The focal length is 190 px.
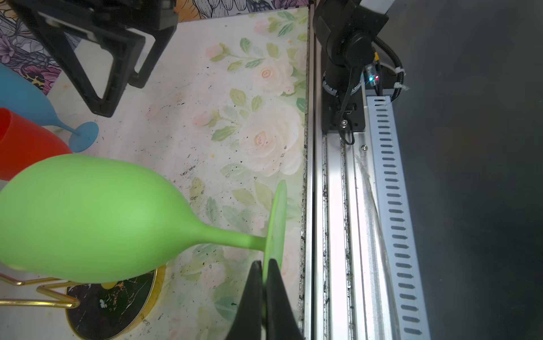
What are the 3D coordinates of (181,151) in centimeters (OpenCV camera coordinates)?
(-16.4, -2.2, 37.9)

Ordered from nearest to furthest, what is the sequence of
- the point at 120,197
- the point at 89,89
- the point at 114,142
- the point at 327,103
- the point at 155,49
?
1. the point at 120,197
2. the point at 89,89
3. the point at 155,49
4. the point at 327,103
5. the point at 114,142

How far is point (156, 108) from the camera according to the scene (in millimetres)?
435

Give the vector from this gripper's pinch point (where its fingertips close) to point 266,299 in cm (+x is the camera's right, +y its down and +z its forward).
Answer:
(0.1, -0.4, -2.4)

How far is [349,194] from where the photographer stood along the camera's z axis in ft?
0.97

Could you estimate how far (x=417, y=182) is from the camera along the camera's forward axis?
0.933ft

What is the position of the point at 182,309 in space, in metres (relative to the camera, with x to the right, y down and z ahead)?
(-0.119, 0.198, 0.277)

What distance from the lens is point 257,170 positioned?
0.34 m

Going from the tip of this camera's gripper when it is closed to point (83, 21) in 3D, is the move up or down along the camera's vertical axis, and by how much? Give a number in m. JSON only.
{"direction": "up", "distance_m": 0.133}

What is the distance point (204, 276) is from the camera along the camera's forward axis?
28.8 centimetres

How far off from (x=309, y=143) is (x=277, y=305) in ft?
0.96

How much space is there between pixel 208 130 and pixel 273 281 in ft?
1.14

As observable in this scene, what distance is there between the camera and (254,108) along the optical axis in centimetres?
38.7

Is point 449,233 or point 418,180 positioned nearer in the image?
point 449,233

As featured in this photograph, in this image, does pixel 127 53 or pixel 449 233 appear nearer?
pixel 127 53

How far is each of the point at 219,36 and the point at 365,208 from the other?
1.637 feet

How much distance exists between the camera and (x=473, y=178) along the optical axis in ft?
0.90

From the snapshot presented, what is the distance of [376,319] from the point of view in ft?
0.78

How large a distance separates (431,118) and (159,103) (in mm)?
538

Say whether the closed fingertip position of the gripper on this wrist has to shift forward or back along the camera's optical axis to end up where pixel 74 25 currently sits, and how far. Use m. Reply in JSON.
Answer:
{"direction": "forward", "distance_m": 0.024}

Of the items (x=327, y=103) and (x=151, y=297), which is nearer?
(x=151, y=297)

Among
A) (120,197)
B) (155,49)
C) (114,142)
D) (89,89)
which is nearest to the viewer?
(120,197)

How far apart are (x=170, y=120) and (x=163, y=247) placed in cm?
37.0

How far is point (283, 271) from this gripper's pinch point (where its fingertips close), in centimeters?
20.3

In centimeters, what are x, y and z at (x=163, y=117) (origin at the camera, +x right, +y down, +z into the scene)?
(-22.1, -9.4, 42.0)

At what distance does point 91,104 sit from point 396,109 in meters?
0.41

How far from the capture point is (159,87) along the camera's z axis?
1.507ft
